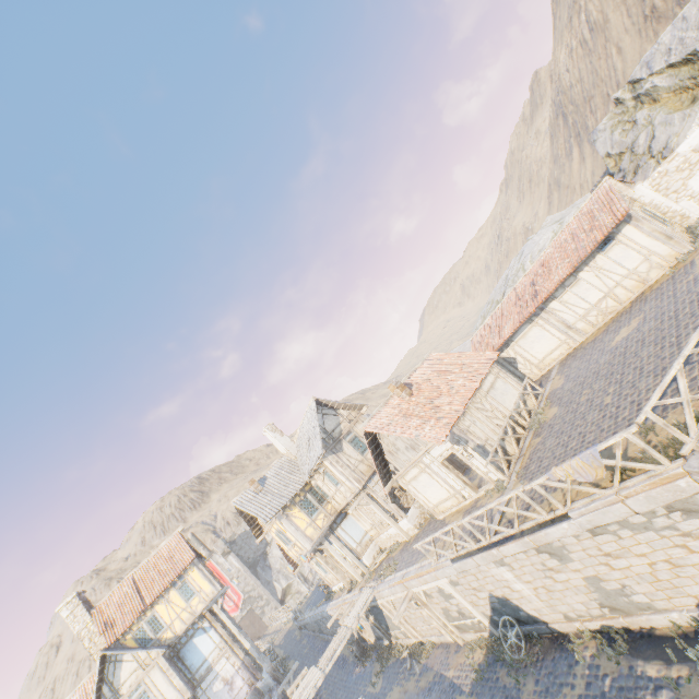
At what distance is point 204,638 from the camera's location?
2464 centimetres

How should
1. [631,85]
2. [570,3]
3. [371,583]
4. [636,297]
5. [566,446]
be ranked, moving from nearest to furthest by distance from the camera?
[566,446], [636,297], [371,583], [631,85], [570,3]

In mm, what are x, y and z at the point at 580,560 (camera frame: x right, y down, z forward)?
(6227, 5697, 9422)

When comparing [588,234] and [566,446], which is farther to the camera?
[588,234]

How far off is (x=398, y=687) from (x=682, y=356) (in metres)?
19.8

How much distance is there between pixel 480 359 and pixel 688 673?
1325 cm

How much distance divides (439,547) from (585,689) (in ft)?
21.6

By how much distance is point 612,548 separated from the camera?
340 inches

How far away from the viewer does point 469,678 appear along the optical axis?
13.4m

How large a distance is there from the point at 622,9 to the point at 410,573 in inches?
2402

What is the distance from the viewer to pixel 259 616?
175ft

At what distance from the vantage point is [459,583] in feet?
44.4

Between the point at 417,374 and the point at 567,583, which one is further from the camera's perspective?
the point at 417,374

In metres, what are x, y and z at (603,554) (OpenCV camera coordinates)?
(6.45, 5.20, 8.88)

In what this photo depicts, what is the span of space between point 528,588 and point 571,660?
190 cm

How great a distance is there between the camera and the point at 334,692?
23.2m

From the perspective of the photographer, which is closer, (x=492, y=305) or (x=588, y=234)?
(x=588, y=234)

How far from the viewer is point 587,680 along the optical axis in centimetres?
941

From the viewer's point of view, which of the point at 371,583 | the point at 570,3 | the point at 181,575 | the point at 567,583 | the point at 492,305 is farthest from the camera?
the point at 570,3

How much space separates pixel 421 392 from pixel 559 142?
68.4 metres

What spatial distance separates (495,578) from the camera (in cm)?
1202

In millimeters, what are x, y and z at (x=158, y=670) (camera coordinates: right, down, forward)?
(-12304, 20694, 22562)

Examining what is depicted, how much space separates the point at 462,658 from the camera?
574 inches
